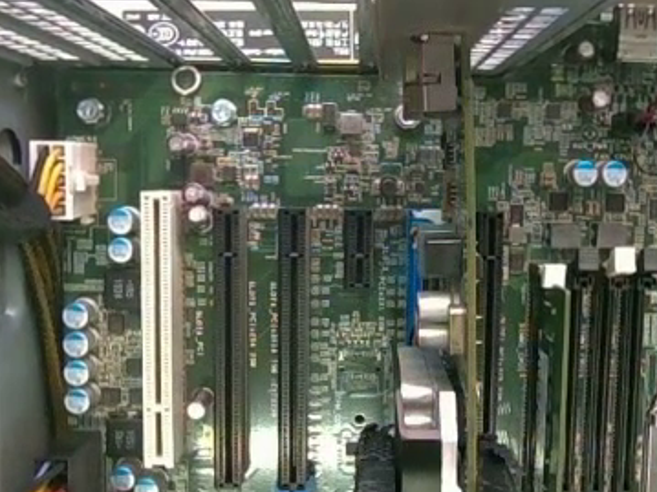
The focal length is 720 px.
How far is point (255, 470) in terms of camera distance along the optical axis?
0.792ft

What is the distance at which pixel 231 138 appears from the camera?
0.233 metres

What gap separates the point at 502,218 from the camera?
224 millimetres

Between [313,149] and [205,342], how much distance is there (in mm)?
72

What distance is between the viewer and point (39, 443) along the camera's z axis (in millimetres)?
241

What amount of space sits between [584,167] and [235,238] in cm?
11.2

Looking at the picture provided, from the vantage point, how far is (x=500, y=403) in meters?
0.234

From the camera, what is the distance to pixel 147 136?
0.234m

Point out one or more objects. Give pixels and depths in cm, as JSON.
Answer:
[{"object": "gpu", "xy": [430, 428], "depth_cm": 13.3}, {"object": "green motherboard", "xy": [304, 154], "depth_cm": 23.2}]

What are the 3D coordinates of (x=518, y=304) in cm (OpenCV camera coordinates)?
(6.2, 1.9, 23.1)

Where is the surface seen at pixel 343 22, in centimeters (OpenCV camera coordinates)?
(0.4, -5.3, 17.1)

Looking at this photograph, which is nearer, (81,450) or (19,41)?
(19,41)

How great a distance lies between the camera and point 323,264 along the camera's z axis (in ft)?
0.769

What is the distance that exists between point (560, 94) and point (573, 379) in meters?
0.093

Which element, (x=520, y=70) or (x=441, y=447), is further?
(x=520, y=70)

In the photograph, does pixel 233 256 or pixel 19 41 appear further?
pixel 233 256

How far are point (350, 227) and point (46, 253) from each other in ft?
0.311

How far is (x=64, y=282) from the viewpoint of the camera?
239 millimetres
